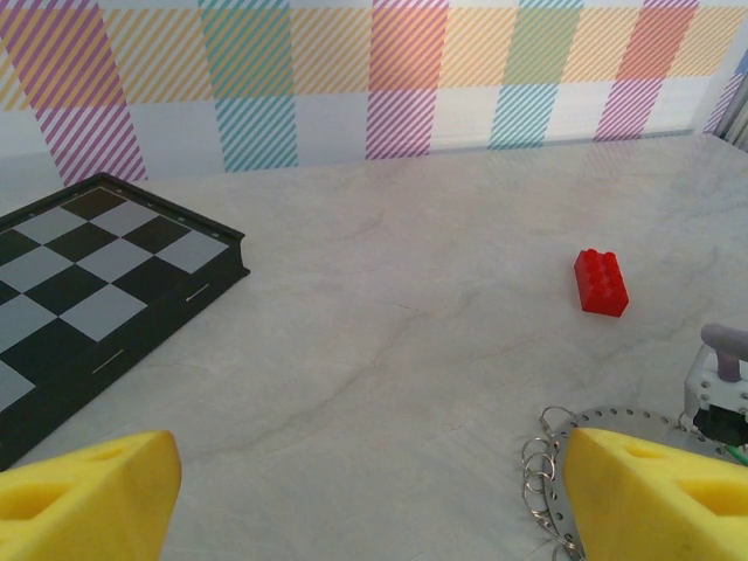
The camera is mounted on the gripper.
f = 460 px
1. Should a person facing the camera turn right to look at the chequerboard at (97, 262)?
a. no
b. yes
b
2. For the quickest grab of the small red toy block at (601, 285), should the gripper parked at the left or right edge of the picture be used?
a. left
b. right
b
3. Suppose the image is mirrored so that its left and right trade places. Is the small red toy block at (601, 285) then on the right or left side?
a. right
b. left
b
